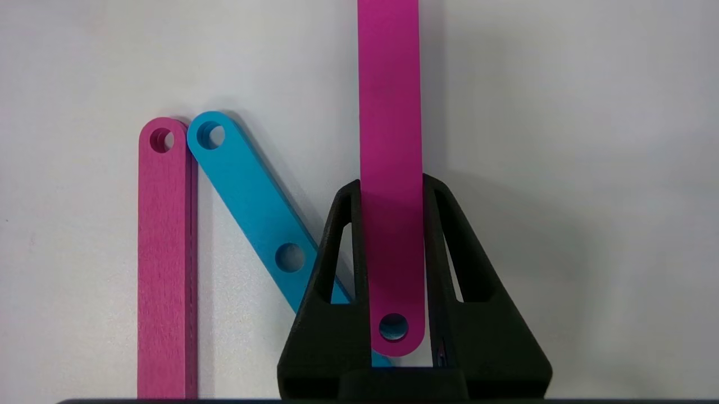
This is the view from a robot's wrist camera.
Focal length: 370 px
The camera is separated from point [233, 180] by thirteen centimetres.
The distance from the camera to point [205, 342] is thirteen centimetres.
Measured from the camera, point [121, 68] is fourteen centimetres away.
